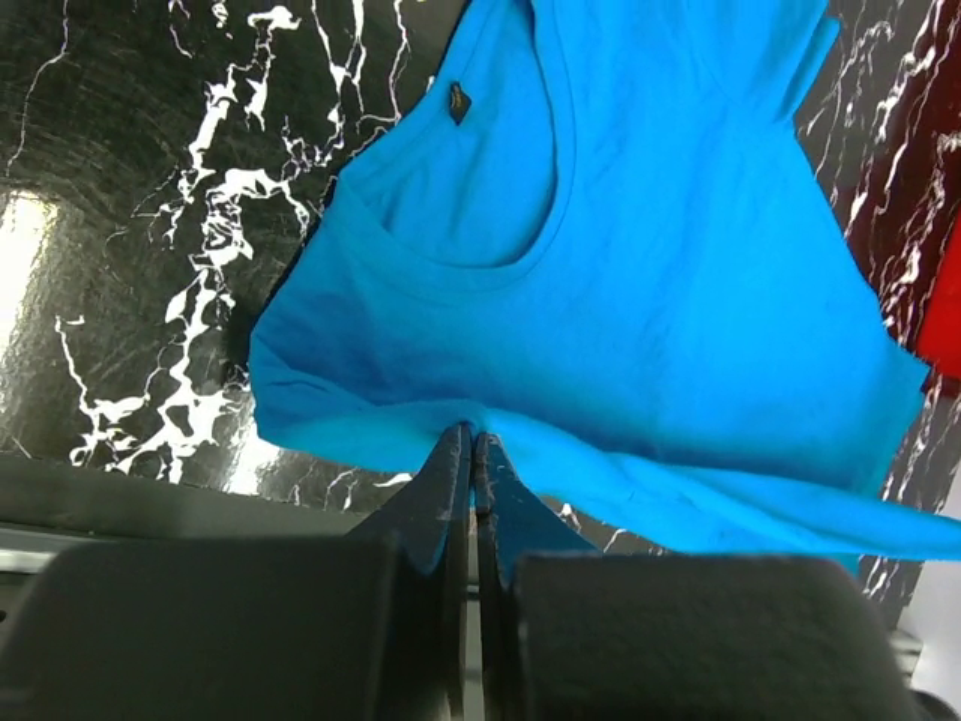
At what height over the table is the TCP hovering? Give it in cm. 18.4 centimetres
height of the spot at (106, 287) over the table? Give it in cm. 0.0 centimetres
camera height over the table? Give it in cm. 31.0 centimetres
